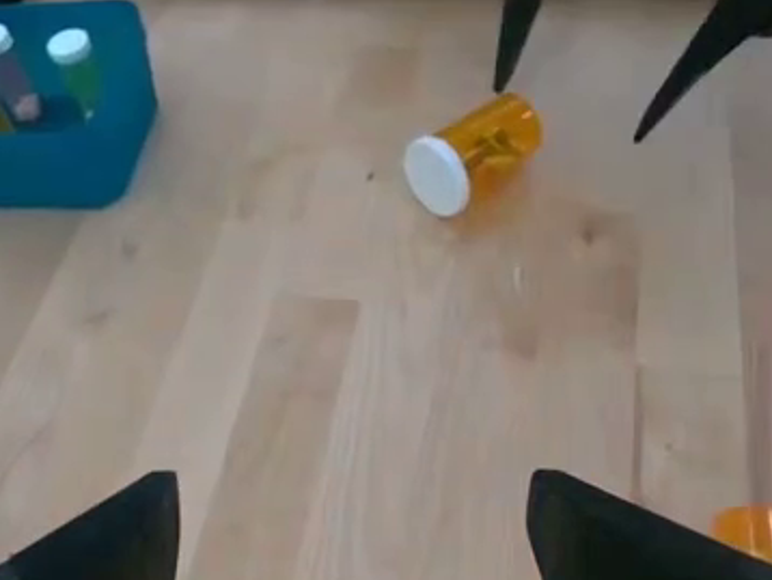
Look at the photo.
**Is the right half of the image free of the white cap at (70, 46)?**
Yes.

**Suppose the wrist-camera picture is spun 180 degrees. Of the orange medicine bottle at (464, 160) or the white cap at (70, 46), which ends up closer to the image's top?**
The orange medicine bottle.

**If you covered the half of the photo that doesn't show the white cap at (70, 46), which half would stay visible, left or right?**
Left.

